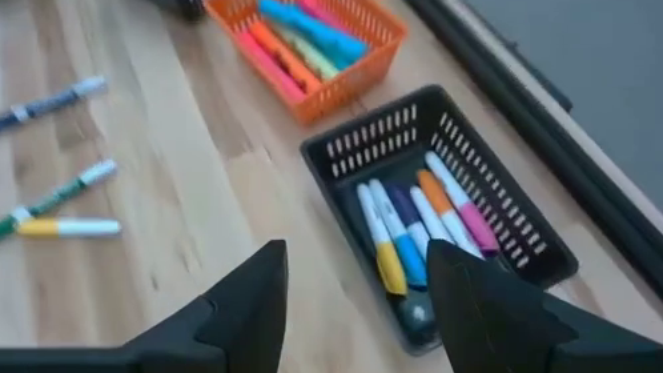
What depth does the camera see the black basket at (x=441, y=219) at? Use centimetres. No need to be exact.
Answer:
Depth: 31 centimetres.
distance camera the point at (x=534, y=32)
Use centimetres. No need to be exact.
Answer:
I'd say 149 centimetres.
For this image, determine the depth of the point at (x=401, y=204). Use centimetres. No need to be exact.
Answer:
Somewhere near 32 centimetres.
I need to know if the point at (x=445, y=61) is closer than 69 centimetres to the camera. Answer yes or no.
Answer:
Yes
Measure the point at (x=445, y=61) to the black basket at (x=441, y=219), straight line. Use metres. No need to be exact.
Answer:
Approximately 0.16 metres.
